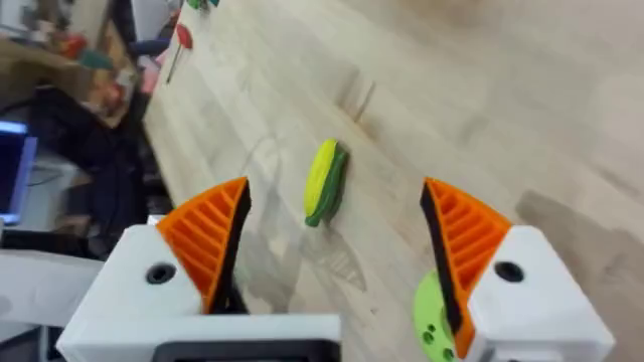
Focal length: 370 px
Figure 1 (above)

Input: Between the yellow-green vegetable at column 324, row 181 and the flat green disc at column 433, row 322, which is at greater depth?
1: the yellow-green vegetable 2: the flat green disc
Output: 1
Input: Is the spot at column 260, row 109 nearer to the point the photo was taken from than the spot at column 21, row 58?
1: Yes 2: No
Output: 1
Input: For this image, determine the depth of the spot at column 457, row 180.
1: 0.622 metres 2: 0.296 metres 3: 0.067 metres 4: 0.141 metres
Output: 2
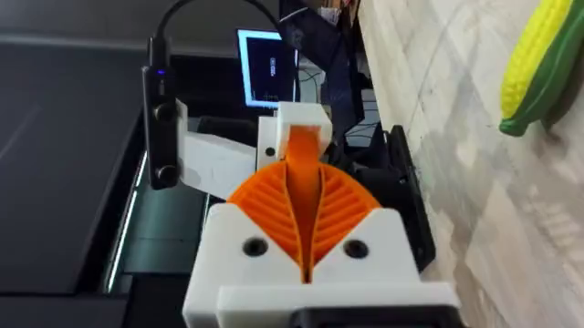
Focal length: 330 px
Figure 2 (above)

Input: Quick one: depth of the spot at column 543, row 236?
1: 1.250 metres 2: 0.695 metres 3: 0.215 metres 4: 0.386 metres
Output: 3
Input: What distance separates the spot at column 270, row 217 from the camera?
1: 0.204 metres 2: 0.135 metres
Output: 2
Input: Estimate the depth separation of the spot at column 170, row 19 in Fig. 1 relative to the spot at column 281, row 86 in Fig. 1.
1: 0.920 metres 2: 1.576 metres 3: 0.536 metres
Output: 3
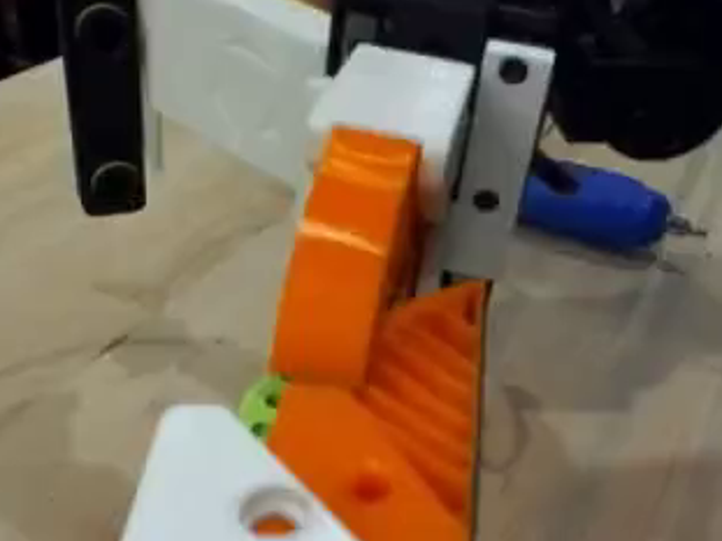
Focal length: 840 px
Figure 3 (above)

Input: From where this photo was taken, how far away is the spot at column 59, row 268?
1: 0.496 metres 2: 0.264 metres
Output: 1
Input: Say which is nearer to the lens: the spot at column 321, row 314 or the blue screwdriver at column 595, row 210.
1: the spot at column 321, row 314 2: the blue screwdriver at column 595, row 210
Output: 1
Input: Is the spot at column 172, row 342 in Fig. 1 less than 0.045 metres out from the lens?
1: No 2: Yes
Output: 1
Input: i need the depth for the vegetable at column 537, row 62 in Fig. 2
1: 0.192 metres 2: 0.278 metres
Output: 1
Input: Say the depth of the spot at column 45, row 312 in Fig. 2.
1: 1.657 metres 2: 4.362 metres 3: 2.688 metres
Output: 1
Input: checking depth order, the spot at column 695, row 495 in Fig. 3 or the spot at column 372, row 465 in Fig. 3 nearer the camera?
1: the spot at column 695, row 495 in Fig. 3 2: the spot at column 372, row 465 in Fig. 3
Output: 2
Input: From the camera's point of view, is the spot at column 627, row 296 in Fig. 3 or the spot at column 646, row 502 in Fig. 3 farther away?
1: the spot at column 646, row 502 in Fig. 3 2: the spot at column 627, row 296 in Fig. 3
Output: 2
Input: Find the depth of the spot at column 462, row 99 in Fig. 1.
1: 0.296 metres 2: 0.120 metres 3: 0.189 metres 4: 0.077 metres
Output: 1
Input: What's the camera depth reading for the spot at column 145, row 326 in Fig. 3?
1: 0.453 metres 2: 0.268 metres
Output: 1
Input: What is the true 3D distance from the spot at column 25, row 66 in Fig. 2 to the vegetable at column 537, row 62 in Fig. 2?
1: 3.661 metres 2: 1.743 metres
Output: 1
